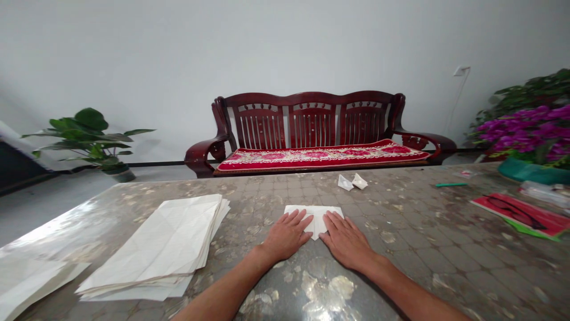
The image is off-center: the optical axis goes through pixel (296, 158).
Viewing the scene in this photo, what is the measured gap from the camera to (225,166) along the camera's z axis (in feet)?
3.247

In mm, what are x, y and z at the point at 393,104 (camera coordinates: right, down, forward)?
(908, -675, 1311)

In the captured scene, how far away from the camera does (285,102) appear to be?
4.097ft

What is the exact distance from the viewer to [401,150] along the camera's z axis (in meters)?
1.226

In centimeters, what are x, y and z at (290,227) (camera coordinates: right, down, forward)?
(-1.3, 23.7, 36.4)

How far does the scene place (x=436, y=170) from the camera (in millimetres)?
683

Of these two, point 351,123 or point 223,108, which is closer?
point 223,108

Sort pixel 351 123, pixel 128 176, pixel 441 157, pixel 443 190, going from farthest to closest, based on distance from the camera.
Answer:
pixel 128 176 → pixel 351 123 → pixel 441 157 → pixel 443 190

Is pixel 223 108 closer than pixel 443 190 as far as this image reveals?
No

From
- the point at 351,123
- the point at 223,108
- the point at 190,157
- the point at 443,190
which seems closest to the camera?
the point at 443,190

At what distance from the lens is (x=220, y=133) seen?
1.277 m

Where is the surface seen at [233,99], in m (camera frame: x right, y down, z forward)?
(-0.543, -0.685, 1.214)

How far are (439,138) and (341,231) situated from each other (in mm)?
1256

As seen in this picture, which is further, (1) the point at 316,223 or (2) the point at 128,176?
(2) the point at 128,176

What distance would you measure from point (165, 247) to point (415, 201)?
2.448 feet

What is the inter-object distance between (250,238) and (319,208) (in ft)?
0.730

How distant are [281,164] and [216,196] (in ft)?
1.841

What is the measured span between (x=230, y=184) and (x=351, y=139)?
1.268m

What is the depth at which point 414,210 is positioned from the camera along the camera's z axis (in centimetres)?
45.1

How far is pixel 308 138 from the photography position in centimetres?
140.3

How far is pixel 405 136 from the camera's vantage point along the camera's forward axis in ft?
4.231

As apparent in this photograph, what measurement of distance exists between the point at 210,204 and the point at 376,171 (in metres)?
0.715

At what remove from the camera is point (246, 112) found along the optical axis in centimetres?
127.3
